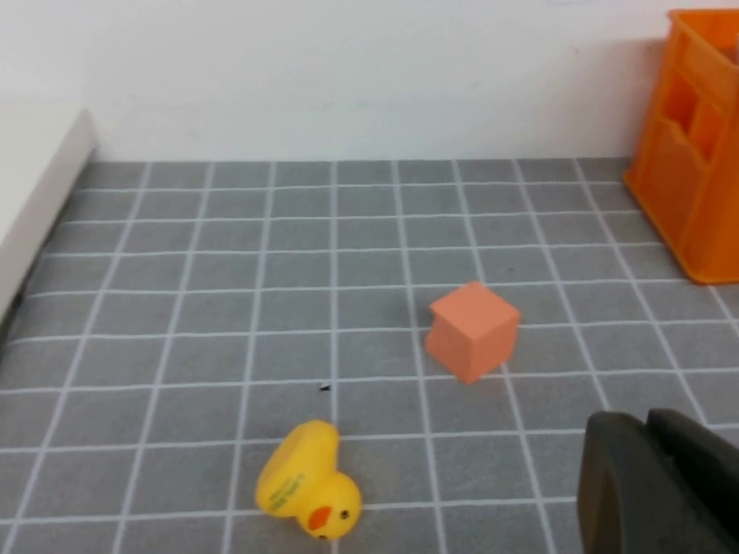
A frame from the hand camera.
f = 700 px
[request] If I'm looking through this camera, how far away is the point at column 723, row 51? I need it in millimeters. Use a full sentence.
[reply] Measured from the camera, the point at column 723, row 51 is 501 millimeters away.
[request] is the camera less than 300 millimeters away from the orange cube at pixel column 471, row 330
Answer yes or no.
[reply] no
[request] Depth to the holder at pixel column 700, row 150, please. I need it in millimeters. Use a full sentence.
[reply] The distance from the camera to the holder at pixel column 700, row 150 is 458 millimeters.
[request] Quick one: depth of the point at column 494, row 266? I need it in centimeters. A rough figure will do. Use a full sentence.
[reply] The camera is separated from the point at column 494, row 266 by 49 centimeters.
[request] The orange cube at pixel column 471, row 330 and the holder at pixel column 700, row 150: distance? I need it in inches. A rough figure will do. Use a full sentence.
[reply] A string stretched from the orange cube at pixel column 471, row 330 to the holder at pixel column 700, row 150 would measure 8 inches.
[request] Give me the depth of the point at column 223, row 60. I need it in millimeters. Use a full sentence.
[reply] The depth of the point at column 223, row 60 is 540 millimeters.
